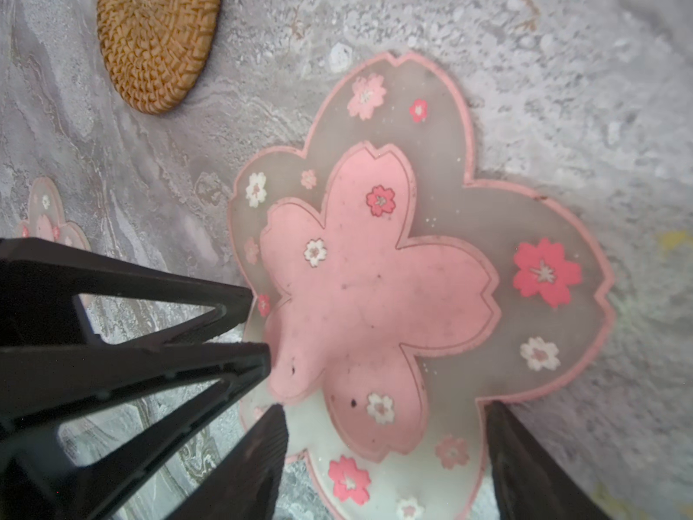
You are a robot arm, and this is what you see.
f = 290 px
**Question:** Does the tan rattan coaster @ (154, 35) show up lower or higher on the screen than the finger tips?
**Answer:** The tan rattan coaster @ (154, 35) is higher in the picture.

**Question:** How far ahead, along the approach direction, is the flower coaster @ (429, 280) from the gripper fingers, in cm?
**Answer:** 2.2 cm.

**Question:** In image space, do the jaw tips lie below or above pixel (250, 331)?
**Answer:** In the camera image, the jaw tips are below pixel (250, 331).

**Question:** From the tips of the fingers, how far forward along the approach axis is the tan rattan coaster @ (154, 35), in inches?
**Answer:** The tan rattan coaster @ (154, 35) is 5.0 in ahead.

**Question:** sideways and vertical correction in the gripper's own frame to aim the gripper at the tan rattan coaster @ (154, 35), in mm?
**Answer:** In the gripper frame, pointing the fingers straight at the tan rattan coaster @ (154, 35) calls for a shift of 119 mm left and 114 mm up.

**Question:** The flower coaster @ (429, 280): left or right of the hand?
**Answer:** right

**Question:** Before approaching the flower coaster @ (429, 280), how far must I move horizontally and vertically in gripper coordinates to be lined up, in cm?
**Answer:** To center the flower coaster @ (429, 280) on the tool axis, the gripper moves 1.6 cm right and 3.6 cm up.

